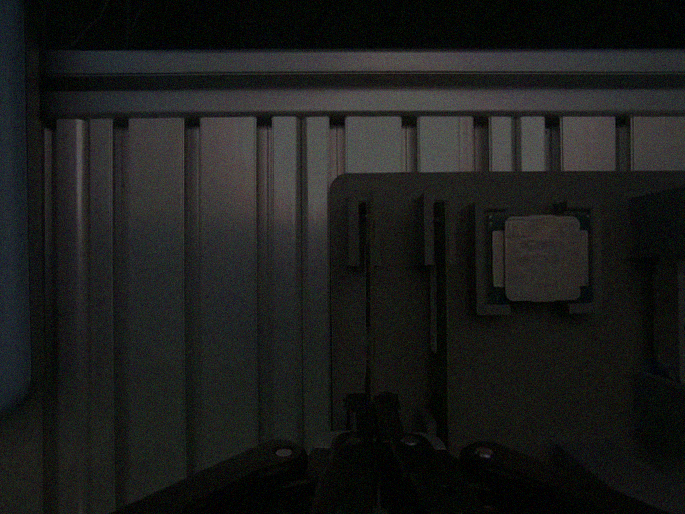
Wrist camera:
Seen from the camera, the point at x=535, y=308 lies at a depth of 8.8 inches.
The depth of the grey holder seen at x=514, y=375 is 8.7 inches.
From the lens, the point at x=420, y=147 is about 9.1 inches away.
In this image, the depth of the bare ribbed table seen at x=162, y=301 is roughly 9.0 inches.
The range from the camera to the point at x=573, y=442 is 8.6 inches.
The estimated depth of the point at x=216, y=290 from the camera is 9.1 inches.
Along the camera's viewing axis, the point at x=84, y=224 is 9.1 inches out.
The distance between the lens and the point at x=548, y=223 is 8.3 inches.
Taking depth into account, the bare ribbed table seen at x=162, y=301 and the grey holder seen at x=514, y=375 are 7.6 inches apart.
